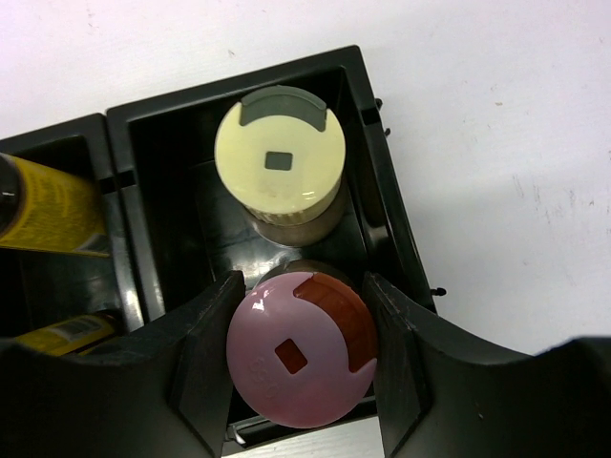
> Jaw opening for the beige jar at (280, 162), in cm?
4.5 cm
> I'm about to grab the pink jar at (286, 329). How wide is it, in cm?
5.0 cm
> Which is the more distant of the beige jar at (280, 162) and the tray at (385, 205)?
The tray
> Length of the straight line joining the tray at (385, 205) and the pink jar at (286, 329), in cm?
7.3 cm
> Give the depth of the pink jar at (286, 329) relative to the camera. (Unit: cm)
12.1 cm
